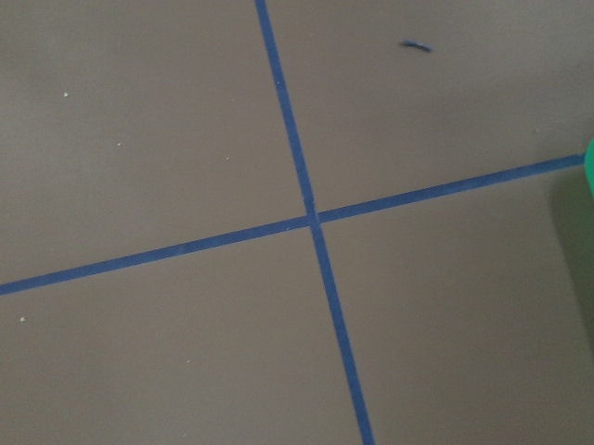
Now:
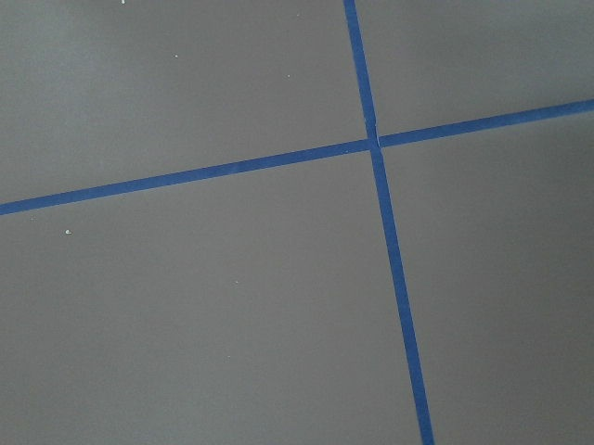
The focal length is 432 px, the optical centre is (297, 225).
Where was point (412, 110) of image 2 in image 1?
[348, 186]
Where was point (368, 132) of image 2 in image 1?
[306, 209]
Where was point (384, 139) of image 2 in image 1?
[323, 215]
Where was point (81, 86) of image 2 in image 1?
[29, 176]
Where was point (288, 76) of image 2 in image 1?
[228, 158]
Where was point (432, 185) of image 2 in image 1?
[371, 258]
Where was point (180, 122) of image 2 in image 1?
[126, 207]
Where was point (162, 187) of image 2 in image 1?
[111, 272]
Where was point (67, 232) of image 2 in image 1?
[22, 319]
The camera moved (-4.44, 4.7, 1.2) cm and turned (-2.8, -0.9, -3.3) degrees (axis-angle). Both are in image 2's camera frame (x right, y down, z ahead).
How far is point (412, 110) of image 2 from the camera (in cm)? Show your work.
Same point in image 1: (348, 186)
Lens distortion: small
Corrected for the turn = (348, 186) rotated by (2.8, 0.9, 3.3) degrees = (358, 168)
Disparity in y = 168 - 110 = 58 px
Pixels from centre = 168 - 225 = -57 px
Depth = (focal length * move down - pixels from centre * move ahead) / disparity = (432 * 4.7 - (-57) * 1.2) / 58 = (2030.4 - (-68.4)) / 58 = 2098.8 / 58 = 36.2 cm
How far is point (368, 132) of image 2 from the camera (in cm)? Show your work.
Same point in image 1: (306, 209)
Lens distortion: small
Corrected for the turn = (306, 209) rotated by (2.8, 0.9, 3.3) degrees = (314, 189)
Disparity in y = 189 - 132 = 57 px
Pixels from centre = 189 - 225 = -36 px
Depth = (focal length * move down - pixels from centre * move ahead) / disparity = (432 * 4.7 - (-36) * 1.2) / 57 = (2030.4 - (-43.2)) / 57 = 2073.6 / 57 = 36.4 cm
